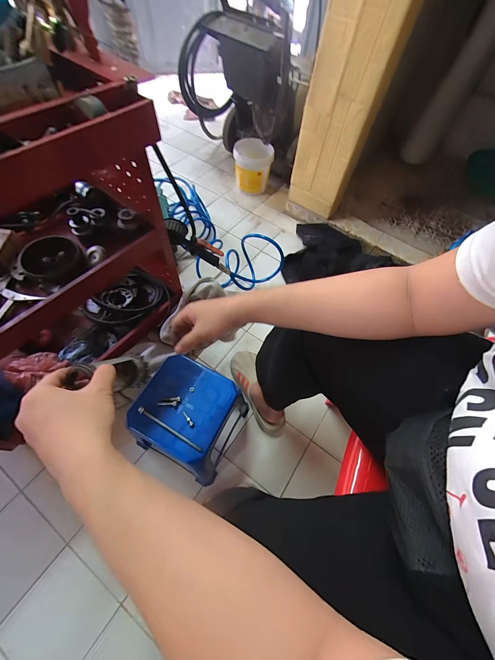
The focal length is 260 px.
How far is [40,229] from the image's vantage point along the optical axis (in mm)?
761

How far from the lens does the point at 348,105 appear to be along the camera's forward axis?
3.221ft

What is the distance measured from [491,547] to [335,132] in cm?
133.1

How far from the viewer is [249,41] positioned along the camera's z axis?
1.03 metres

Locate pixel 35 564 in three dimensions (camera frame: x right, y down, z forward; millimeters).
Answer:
(-560, 618, 699)

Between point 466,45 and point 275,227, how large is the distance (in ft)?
4.07

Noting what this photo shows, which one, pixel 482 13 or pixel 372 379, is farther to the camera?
pixel 482 13

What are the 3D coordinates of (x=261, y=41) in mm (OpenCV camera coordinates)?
(51, -1084, 993)

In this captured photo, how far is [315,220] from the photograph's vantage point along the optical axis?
138.8cm

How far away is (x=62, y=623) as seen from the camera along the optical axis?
0.66m

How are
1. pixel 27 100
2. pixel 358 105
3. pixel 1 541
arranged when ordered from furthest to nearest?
pixel 358 105, pixel 1 541, pixel 27 100

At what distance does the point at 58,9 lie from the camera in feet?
1.60

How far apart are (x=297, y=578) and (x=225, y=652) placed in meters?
0.08

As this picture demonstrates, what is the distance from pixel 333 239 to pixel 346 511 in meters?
1.23

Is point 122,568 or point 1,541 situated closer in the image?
point 122,568

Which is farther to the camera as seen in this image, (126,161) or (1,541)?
(1,541)

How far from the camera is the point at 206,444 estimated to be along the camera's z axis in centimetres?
60.7

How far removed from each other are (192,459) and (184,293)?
22.38 inches

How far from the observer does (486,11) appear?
1.15m

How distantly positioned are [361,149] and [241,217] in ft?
2.02

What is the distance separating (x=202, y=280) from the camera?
3.353 ft

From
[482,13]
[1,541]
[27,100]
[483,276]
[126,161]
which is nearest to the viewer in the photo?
[483,276]

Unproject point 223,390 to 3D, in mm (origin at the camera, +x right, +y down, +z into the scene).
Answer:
(-62, 152, 666)
